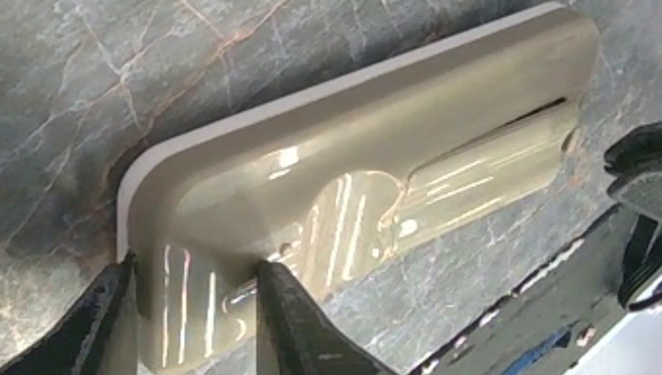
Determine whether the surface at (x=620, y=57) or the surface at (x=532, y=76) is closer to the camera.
the surface at (x=532, y=76)
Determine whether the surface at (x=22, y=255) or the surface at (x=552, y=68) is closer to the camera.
the surface at (x=22, y=255)
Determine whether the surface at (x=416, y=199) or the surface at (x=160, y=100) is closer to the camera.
the surface at (x=160, y=100)
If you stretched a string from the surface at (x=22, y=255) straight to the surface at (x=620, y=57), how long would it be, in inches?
about 8.3 in
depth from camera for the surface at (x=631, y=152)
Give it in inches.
about 7.8 in
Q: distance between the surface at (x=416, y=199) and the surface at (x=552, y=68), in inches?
about 2.0 in
